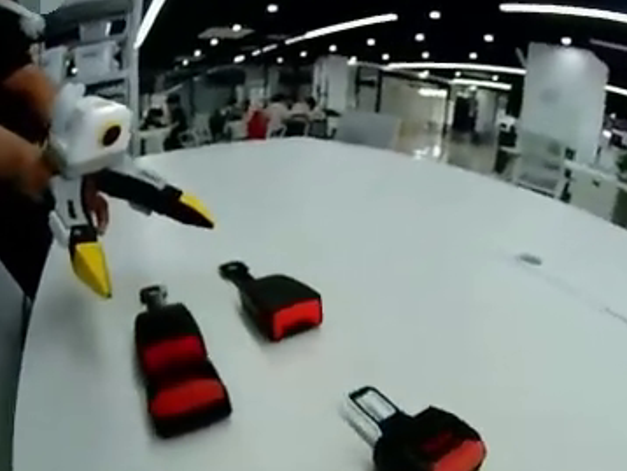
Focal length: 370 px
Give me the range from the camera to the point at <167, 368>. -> approx. 217 millimeters
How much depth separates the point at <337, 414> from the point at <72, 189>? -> approx. 76 millimeters
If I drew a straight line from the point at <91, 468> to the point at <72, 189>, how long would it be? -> approx. 241 millimeters
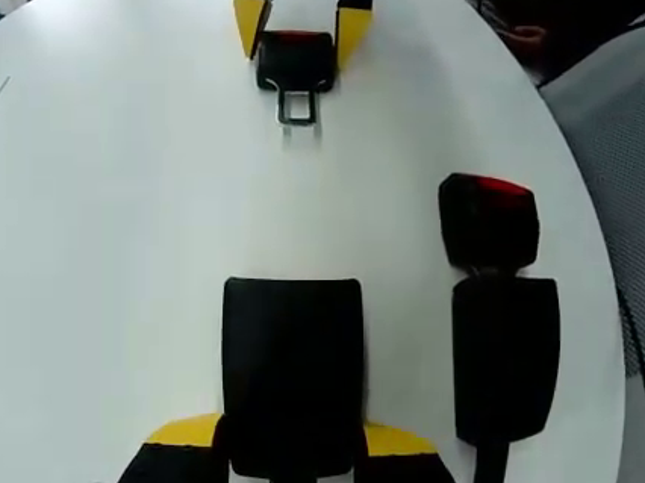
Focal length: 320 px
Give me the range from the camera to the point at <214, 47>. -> approx. 208 millimeters
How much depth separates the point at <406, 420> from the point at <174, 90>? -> approx. 56 millimeters
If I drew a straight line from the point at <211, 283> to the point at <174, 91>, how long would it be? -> approx. 140 millimeters
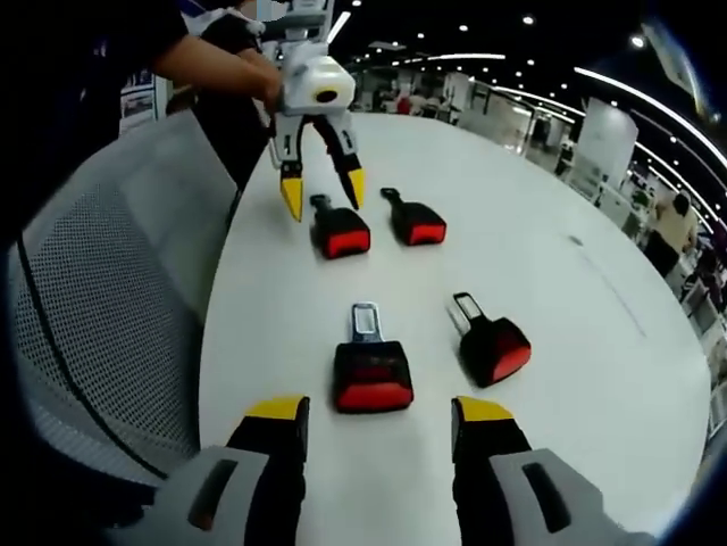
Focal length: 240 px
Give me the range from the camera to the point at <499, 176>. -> approx. 547 millimeters
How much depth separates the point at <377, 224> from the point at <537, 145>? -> approx. 3064 millimeters
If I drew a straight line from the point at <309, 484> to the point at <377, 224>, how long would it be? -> approx. 288 millimeters
